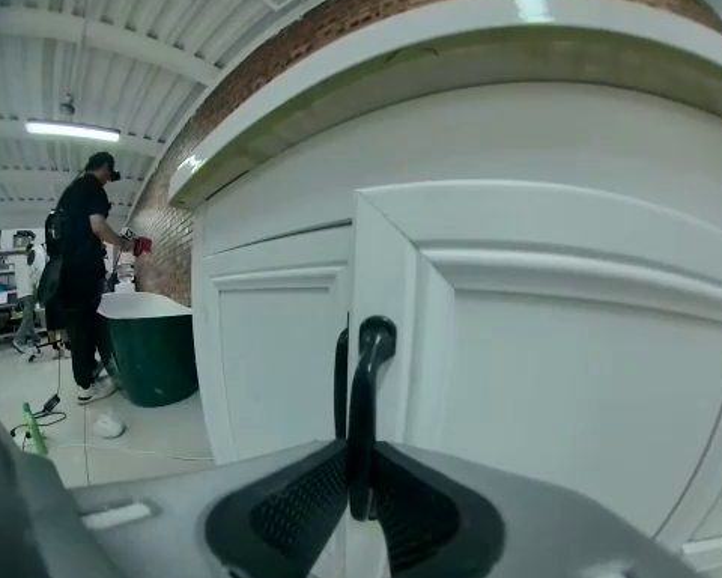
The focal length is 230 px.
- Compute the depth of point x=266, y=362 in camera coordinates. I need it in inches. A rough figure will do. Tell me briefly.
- Close to 9 inches.
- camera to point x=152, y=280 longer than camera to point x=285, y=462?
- yes
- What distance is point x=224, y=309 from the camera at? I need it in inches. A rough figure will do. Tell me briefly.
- I'd say 10 inches.
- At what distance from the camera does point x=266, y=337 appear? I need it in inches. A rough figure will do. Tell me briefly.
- About 9 inches from the camera.
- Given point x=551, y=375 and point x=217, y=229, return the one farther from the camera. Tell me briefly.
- I think point x=217, y=229.
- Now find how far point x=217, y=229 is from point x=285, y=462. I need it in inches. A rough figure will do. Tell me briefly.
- 12 inches or so.
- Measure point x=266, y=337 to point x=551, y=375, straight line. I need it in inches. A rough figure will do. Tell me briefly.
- approx 9 inches
